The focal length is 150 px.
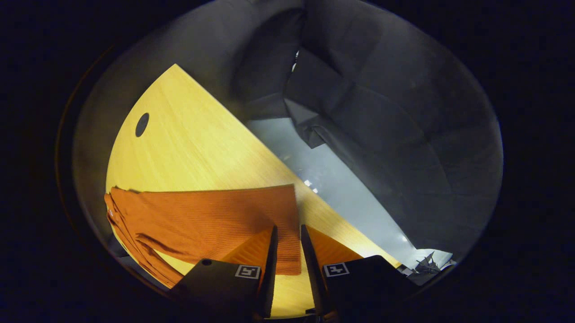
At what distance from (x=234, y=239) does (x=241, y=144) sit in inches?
4.98

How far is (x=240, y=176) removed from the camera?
0.490ft

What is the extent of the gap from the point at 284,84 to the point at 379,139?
585mm

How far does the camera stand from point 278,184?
146 mm

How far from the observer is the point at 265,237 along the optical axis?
0.381 feet

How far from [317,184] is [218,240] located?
92.7 centimetres

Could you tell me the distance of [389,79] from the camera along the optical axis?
257mm

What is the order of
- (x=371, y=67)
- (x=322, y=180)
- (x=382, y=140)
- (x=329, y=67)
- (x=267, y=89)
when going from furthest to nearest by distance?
(x=322, y=180) > (x=267, y=89) > (x=382, y=140) > (x=329, y=67) > (x=371, y=67)

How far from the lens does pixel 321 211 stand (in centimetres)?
14.1

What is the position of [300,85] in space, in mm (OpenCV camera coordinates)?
(61, -445, 608)

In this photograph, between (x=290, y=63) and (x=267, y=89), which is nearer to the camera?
(x=290, y=63)

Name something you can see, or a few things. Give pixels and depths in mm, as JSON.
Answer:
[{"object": "cuff", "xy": [287, 224], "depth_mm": 141}]

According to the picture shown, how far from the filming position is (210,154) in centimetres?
15.3

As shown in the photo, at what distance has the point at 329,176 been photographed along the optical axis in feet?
3.260

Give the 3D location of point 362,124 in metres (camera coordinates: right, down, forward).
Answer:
(0.309, -0.195, 0.525)

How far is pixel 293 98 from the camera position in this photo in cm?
73.9

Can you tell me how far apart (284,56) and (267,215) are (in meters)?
0.621
